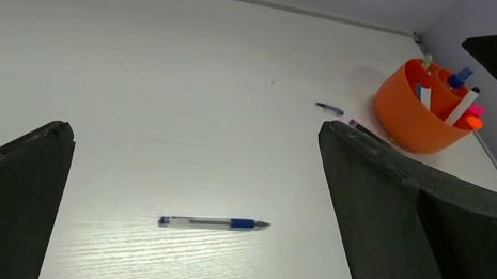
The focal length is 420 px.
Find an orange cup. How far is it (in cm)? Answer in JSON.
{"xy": [418, 129], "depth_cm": 65.3}
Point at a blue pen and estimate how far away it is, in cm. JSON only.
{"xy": [179, 221], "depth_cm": 45.9}
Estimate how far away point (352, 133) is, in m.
0.124
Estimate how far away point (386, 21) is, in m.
0.970
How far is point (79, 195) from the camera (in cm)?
43.2
